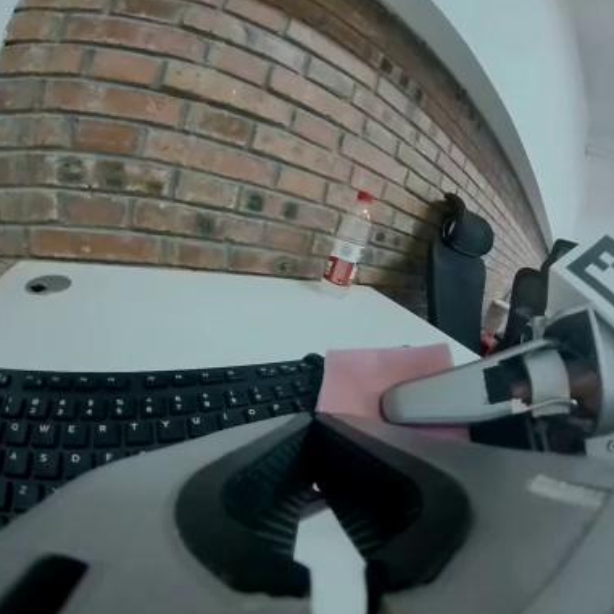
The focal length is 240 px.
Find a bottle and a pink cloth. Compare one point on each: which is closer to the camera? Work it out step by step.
Bottle: pixel (355, 228), depth ~ 45.9 cm
Pink cloth: pixel (358, 377), depth ~ 16.2 cm
Comparison: 16.2 < 45.9
Closer to the camera: pink cloth
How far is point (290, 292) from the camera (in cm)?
48.3
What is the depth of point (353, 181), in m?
0.536
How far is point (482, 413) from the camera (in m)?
0.100
